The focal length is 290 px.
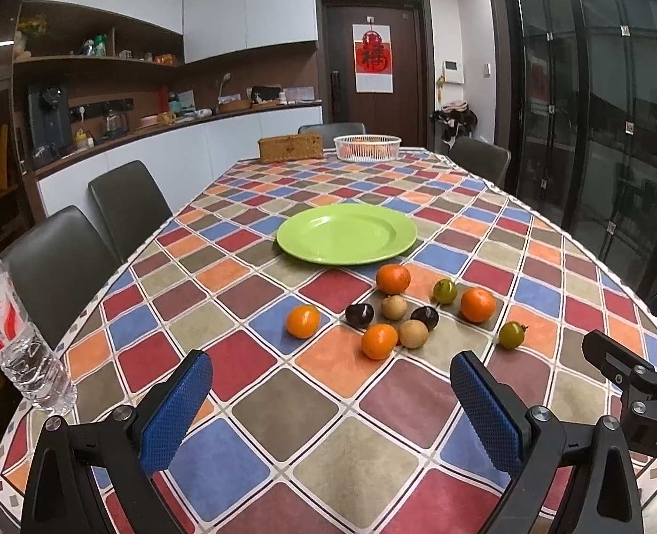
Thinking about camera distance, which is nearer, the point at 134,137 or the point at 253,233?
the point at 253,233

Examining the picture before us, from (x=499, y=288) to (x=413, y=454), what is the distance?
0.247 m

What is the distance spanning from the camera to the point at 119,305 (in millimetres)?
343

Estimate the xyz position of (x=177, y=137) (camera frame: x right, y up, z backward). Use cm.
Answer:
(-91.3, 78.1, -145.1)

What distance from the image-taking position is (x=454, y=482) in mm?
144

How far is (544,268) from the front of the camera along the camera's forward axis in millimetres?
356

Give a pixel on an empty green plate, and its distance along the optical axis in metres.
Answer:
(347, 231), 0.476 metres

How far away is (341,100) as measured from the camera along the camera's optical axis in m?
2.226

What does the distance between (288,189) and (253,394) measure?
59.3 cm

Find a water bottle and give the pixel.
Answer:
(1, 322)

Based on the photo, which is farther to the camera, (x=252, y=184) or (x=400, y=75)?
(x=400, y=75)

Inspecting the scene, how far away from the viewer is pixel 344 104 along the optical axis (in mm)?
2247

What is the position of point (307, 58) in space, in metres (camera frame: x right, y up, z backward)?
(-0.171, 1.665, -1.871)

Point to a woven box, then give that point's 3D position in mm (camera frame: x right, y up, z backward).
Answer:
[291, 147], at (-146, 465, -1056)

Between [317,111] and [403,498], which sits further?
[317,111]

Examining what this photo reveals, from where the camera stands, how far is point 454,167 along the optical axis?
0.917 metres

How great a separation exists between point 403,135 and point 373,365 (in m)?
2.594

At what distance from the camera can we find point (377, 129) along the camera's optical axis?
2.374m

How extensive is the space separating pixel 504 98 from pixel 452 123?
0.496 meters

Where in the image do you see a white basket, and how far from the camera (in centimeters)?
(367, 146), 95.5 centimeters

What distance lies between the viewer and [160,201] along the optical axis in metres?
1.105
